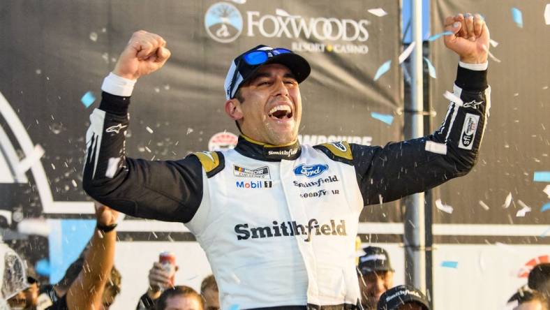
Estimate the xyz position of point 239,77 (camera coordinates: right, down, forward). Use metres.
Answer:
(-0.14, -0.30, 3.09)

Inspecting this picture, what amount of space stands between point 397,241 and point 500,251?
0.70 m

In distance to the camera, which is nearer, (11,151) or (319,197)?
(319,197)

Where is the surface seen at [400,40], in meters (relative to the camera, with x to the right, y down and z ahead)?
(0.82, -0.75, 5.27)

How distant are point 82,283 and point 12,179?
1.16m

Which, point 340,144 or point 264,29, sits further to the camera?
point 264,29

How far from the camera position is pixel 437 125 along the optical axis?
5.24m

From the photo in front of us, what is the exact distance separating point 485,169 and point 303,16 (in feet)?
5.17

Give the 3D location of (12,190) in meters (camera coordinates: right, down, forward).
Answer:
(-1.53, 0.21, 4.68)

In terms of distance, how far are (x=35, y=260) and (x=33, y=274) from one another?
81 millimetres

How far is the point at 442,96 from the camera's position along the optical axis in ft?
17.4

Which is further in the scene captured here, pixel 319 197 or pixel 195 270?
pixel 195 270

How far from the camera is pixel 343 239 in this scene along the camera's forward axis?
2801mm

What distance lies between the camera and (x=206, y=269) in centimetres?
489

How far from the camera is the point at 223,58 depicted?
507cm

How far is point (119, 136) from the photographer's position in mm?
2611

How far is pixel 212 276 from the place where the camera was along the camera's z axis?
4.89 m

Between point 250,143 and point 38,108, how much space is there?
2223 mm

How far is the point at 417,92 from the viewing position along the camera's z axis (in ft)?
17.2

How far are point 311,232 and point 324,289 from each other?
20cm

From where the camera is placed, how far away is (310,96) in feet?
17.0
